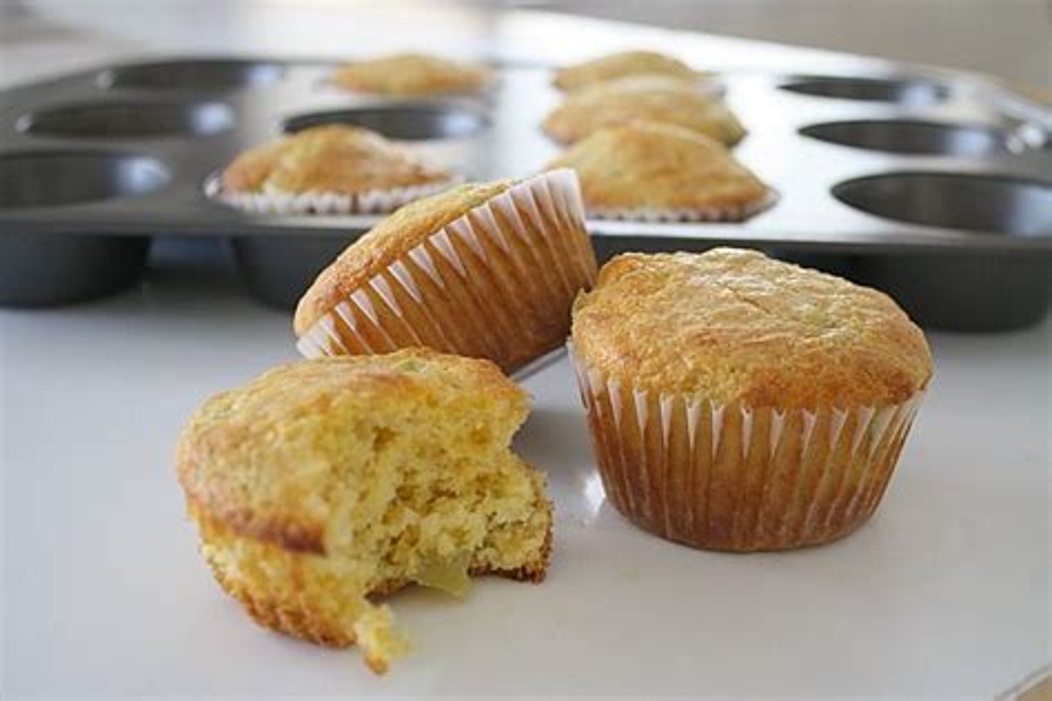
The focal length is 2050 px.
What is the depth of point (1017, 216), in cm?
58.5
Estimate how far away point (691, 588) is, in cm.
40.5
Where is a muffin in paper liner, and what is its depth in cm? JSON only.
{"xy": [744, 395], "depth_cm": 39.9}
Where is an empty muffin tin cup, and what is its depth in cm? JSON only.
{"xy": [915, 138], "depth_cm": 67.8}
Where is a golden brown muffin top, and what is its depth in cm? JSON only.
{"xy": [309, 433], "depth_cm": 37.7}
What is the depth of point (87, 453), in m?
0.461
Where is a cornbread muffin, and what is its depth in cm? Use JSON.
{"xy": [360, 491], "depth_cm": 38.6}
